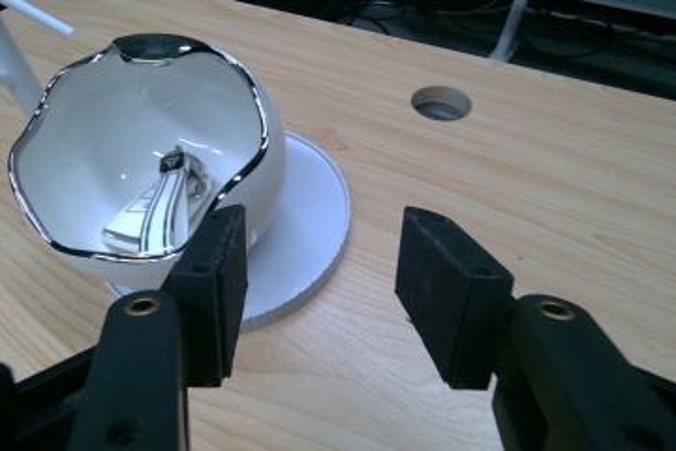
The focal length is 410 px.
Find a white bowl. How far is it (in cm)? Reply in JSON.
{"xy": [115, 194], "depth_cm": 25.5}
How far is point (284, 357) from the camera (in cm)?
21.8
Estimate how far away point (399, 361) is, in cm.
21.4
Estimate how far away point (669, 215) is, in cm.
26.1
